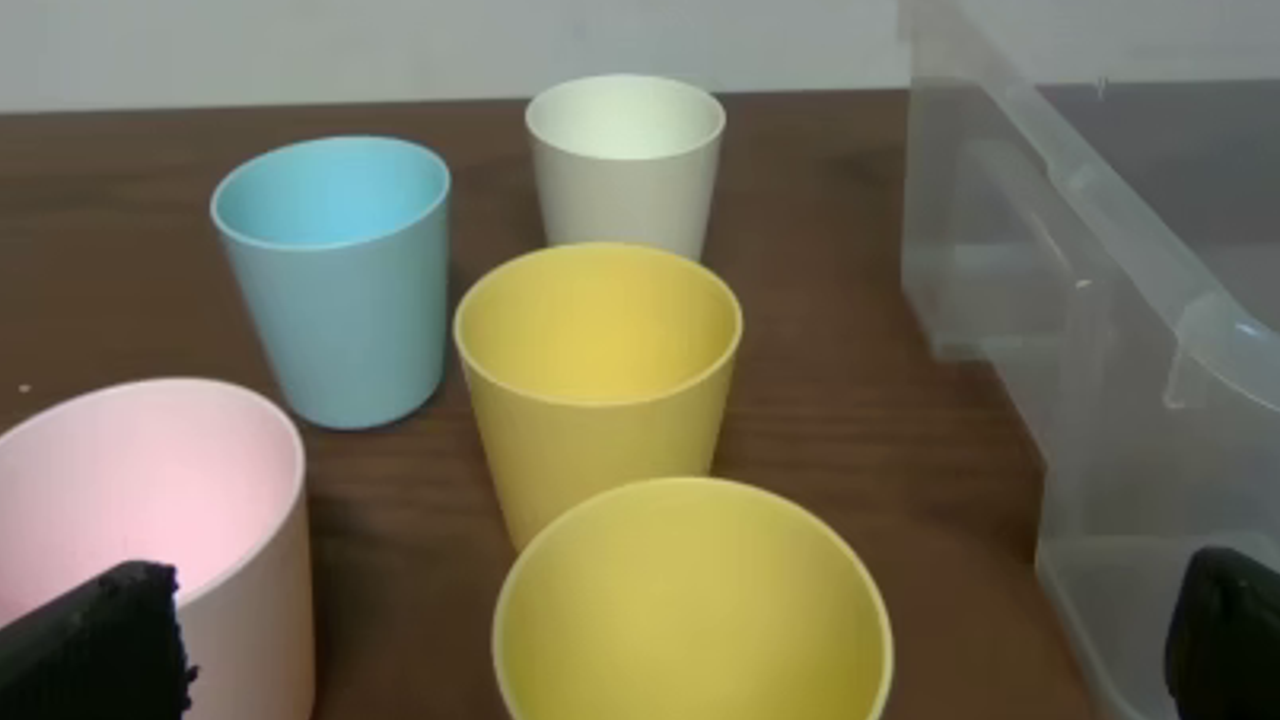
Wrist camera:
Input: In the camera image, is it false that the yellow cup near (597, 326) isn't on the pink cup near (151, 469)'s left?
Output: no
Input: Sharing only one half of the picture, right or left, which half would mostly show the light blue cup near (326, 211)?
Output: left
Input: If a line-scan sensor read this frame column by column starting from the left edge, which would it capture first, the yellow cup near (597, 326) or the light blue cup near (326, 211)?
Output: the light blue cup
